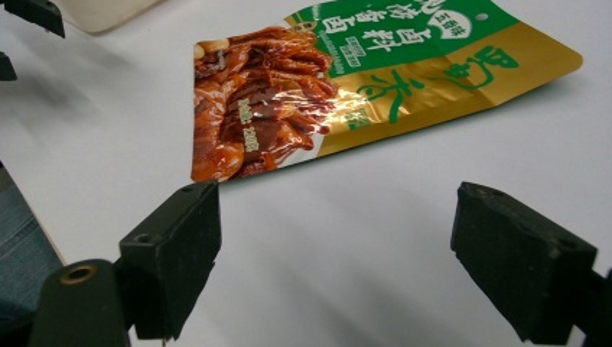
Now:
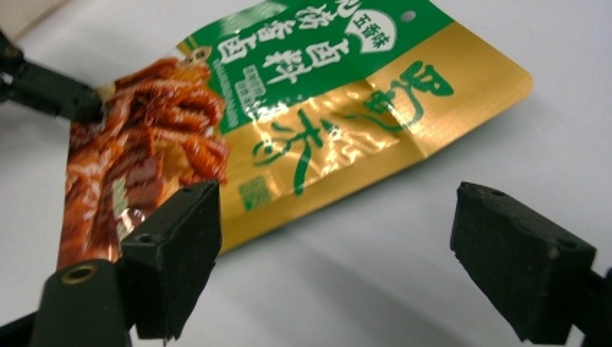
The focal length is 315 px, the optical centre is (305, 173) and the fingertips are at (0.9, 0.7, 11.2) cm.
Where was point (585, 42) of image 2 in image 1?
out of view
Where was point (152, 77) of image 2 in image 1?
[265, 37]
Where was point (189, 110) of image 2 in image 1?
[300, 61]
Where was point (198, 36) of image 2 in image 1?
[304, 13]
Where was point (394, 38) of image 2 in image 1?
[469, 30]
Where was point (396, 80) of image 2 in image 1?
[470, 57]
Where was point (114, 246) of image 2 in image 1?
[240, 143]
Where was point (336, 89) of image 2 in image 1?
[421, 61]
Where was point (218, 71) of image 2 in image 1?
[323, 38]
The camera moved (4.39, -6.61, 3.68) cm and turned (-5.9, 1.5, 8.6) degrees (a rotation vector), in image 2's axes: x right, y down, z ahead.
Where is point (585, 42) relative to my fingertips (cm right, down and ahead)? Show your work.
In image 1: out of view, so can't triangulate
Estimated depth ~ 15.9 cm
Right of the camera = (x - centre x) * depth / focal length = (585 - 305) * 15.9 / 315 = 14.1 cm
Down from the camera = (y - centre y) * depth / focal length = (42 - 173) * 15.9 / 315 = -6.6 cm
Offset = (right, down, depth) - fingertips = (14.1, -6.6, 15.9) - (0.9, 0.7, 11.2) = (13.2, -7.3, 4.7) cm
Between the fingers? no
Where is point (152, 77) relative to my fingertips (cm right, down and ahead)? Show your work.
In image 1: (265, 37)
Lens distortion: small
Corrected for the turn = (265, 37) rotated by (5.9, -1.5, -8.6) degrees = (231, 5)
Parallax in x = 231 - 152 = 79 px
Pixels from centre = 231 - 305 = -74 px
Depth = (focal length * move right - pixels from centre * move ahead) / parallax = (315 * 4.39 - (-74) * 3.68) / 79 = (1382.85 - (-272.32)) / 79 = 1655.17 / 79 = 21.0 cm
Right of the camera ~ -10.3 cm
Down from the camera ~ -6.4 cm
Offset = (right, down, depth) - fingertips = (-10.3, -6.4, 21.0) - (0.9, 0.7, 11.2) = (-11.2, -7.1, 9.8) cm
Between the fingers? no
